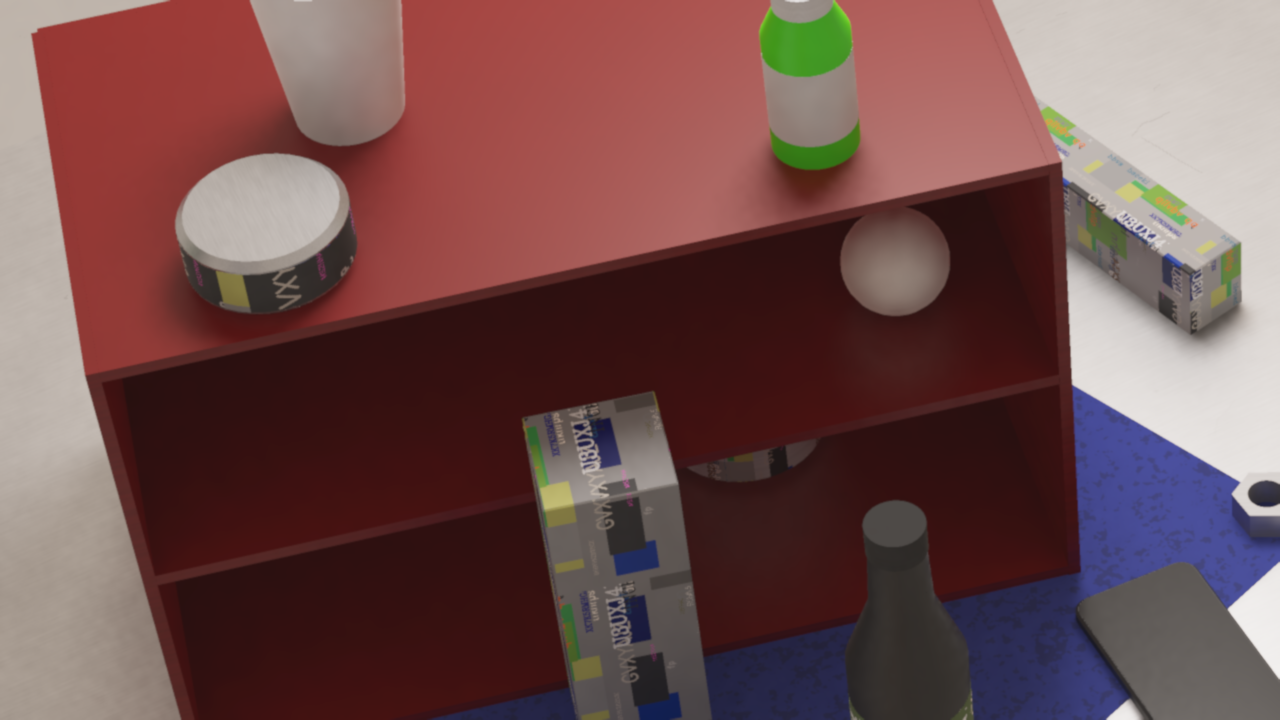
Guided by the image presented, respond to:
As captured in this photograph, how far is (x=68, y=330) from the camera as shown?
244.4 cm

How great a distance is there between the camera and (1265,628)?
2.181m

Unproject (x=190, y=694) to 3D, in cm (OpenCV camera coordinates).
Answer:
(-23.6, 17.6, 217.4)

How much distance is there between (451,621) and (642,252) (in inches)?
12.60

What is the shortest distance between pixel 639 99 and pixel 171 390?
30.2cm

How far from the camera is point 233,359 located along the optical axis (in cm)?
219.0

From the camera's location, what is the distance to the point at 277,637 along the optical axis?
2.241m

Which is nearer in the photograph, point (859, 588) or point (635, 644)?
point (635, 644)

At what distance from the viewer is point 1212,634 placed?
2.170 meters

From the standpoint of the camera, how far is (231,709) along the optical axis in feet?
7.241

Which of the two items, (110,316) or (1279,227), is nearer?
(110,316)

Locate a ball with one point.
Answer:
(895, 261)

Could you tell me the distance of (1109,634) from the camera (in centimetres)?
217.8

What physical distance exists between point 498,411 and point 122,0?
196.2 cm

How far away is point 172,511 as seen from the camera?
2.114m

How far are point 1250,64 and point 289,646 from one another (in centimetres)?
70.2

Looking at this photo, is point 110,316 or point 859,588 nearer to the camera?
point 110,316

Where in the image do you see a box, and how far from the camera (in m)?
[618, 561], 2.042 m

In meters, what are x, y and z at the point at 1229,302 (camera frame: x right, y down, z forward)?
(0.334, -0.033, 2.349)
